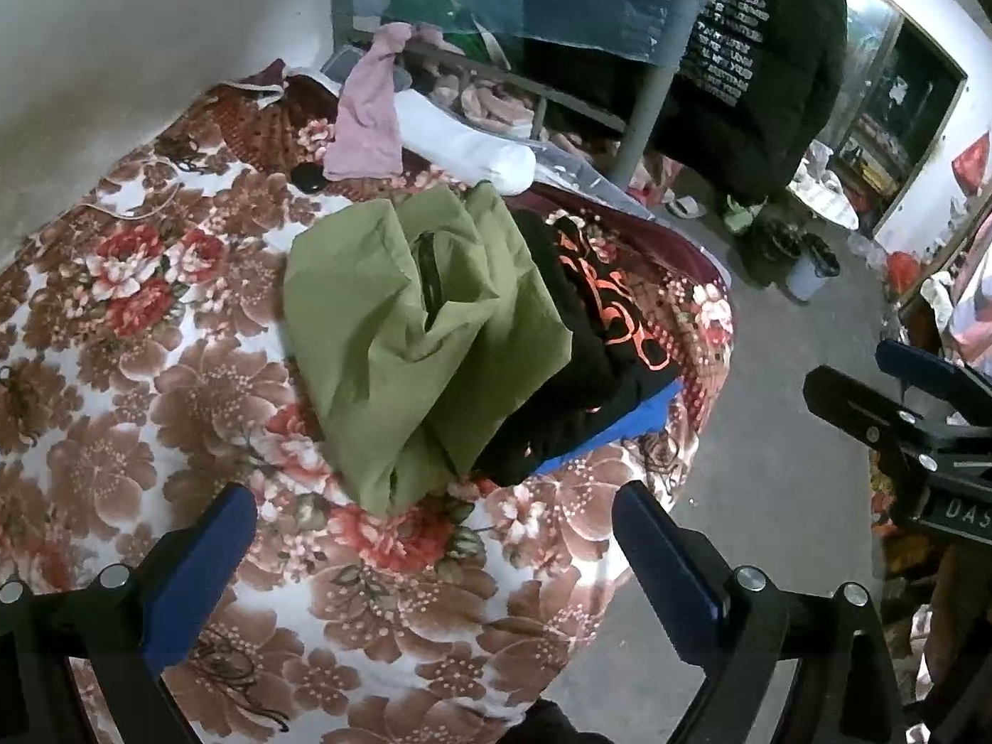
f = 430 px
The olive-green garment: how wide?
281 mm
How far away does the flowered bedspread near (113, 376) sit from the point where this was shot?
About 587 mm from the camera.
